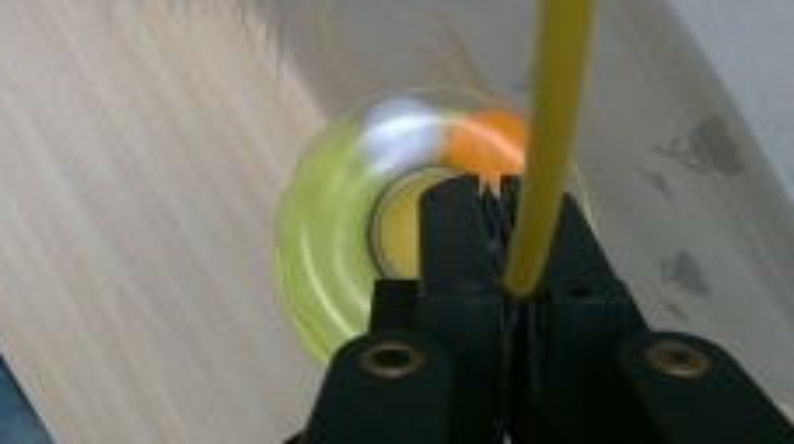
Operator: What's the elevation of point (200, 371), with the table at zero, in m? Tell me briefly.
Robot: It's 0.000 meters up.
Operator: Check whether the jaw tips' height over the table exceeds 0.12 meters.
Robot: Yes.
